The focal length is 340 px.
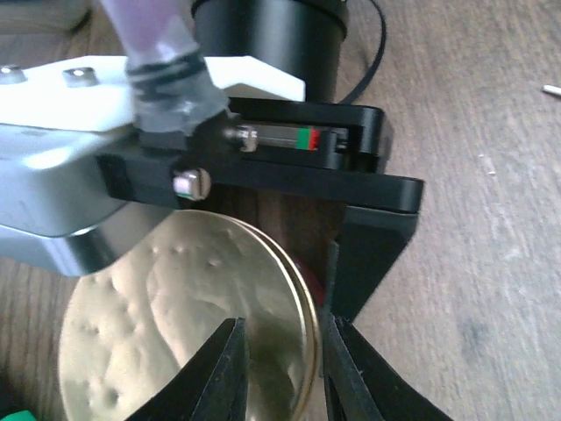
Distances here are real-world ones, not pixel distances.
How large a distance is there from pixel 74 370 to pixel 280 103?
107 millimetres

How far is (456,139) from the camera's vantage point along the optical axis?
0.533ft

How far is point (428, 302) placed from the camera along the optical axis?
0.147 metres

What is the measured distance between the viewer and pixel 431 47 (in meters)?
0.178

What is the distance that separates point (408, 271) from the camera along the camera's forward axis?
15.3 cm

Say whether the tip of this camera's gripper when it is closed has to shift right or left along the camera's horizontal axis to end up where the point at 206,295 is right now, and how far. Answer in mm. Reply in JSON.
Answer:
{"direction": "left", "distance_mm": 24}

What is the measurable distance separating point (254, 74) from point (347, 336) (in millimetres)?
66

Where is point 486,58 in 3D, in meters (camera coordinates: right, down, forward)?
(0.101, -0.077, 0.169)

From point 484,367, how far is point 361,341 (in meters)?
0.093

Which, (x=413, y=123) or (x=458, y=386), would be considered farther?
(x=413, y=123)

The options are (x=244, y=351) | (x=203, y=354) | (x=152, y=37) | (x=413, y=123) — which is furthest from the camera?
(x=413, y=123)

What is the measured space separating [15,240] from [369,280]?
0.288 feet

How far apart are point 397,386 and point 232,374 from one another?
0.037 metres

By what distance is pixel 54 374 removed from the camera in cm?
18.5

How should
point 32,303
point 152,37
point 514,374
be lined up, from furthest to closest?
point 32,303, point 514,374, point 152,37

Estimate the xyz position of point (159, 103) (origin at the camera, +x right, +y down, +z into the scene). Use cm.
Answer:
(-1.9, -1.7, 5.3)

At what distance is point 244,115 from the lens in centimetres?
10.7

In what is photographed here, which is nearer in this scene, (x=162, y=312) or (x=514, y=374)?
(x=162, y=312)

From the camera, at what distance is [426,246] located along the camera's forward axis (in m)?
0.153

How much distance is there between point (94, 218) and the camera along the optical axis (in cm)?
5.7

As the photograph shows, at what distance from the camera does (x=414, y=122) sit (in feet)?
0.558

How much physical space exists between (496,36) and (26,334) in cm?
30.2

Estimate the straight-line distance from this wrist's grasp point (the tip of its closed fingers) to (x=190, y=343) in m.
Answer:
0.030

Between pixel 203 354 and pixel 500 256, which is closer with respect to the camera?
pixel 203 354

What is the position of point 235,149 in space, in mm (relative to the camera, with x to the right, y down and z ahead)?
(-9, -12, 66)

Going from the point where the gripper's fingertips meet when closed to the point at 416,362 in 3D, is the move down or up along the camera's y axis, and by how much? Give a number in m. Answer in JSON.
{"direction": "down", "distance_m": 0.028}

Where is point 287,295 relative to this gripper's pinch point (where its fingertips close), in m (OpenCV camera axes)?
(0.001, -0.011, 0.003)
